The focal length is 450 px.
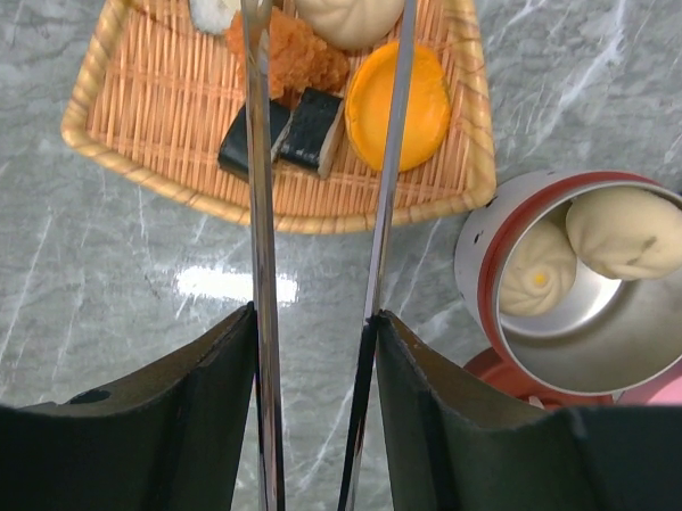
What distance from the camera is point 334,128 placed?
0.739 ft

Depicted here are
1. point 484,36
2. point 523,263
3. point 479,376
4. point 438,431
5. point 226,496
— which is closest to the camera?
point 438,431

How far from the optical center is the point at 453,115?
0.246m

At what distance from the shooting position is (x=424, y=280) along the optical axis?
296 mm

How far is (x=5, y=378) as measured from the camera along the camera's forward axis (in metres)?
0.309

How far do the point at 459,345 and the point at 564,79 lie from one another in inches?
7.08

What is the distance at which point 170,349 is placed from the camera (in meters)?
0.305

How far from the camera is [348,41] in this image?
0.761ft

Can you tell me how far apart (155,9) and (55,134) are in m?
0.103

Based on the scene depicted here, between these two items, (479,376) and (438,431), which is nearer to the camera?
(438,431)

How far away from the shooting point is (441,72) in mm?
231

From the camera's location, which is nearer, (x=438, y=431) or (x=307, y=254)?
(x=438, y=431)

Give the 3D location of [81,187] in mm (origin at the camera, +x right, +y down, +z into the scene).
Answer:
(-165, -43, 279)

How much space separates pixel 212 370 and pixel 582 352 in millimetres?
249

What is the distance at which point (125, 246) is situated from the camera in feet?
0.945

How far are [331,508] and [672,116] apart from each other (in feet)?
1.166

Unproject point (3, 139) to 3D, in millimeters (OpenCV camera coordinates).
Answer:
(-209, -72, 271)

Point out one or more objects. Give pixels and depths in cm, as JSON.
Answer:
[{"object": "fried chunk", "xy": [297, 51], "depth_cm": 21.6}, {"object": "beige dumpling", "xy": [347, 10], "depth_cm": 21.7}, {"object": "red-banded lunch box tin", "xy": [478, 256], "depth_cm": 23.4}, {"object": "orange disc", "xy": [427, 105], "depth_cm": 23.4}, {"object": "woven orange plate", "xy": [131, 115], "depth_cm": 24.3}]
